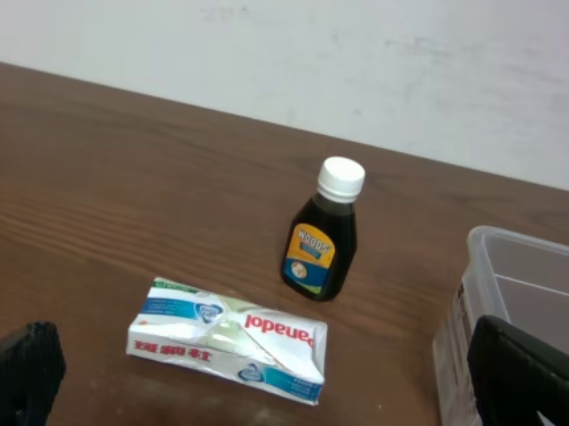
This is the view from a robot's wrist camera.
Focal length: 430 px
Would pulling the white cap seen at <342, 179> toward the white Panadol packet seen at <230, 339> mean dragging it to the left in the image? yes
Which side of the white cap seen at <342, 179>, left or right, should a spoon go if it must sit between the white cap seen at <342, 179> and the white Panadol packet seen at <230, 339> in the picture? left
